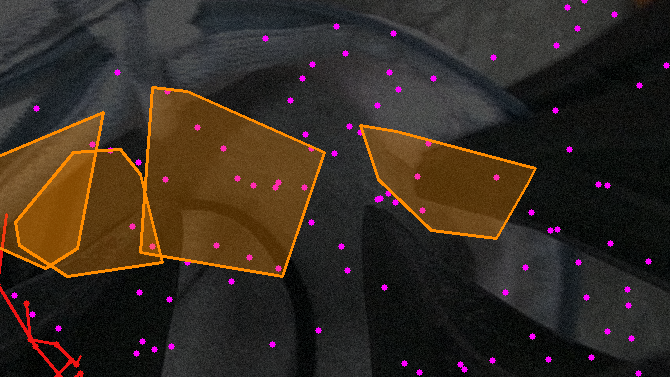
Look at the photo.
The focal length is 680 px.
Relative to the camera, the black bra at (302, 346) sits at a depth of 7.0 inches.
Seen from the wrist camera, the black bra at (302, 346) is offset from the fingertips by 0.3 inches to the right.
